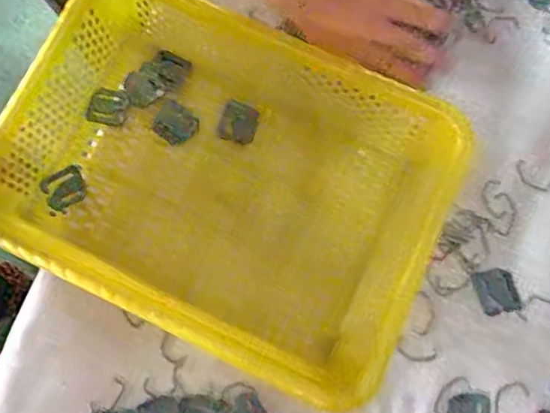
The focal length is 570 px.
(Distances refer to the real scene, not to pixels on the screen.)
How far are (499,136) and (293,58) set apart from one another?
0.21 m

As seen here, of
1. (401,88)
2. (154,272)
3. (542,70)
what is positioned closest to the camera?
(401,88)

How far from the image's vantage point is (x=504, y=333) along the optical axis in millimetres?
526

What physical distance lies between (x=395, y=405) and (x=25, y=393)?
322 millimetres

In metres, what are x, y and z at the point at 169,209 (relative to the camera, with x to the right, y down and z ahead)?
(-0.099, 0.002, 0.531)

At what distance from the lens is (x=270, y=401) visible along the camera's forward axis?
50.1cm

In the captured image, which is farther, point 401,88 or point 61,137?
point 61,137

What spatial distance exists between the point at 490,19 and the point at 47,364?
532mm

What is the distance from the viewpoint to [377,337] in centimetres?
49.9

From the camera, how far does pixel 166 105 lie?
0.54 meters

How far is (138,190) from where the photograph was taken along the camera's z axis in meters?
0.53

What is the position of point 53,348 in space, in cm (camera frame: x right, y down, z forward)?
(-19.7, 12.6, 50.0)

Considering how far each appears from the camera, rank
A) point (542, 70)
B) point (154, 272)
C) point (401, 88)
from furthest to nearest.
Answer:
point (542, 70) > point (154, 272) > point (401, 88)

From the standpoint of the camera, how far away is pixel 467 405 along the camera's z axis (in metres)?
0.51

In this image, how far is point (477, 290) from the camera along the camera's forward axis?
53.2 centimetres

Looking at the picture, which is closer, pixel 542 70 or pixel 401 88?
pixel 401 88

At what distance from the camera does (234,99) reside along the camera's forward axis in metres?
0.53

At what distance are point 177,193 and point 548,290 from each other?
0.34 meters

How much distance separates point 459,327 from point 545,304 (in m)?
0.08

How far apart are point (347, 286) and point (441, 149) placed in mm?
141

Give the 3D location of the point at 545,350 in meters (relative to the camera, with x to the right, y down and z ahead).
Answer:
(0.233, 0.124, 0.525)

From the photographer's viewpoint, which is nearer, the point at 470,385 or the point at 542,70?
the point at 470,385

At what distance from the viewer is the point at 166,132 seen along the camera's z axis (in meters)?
0.54
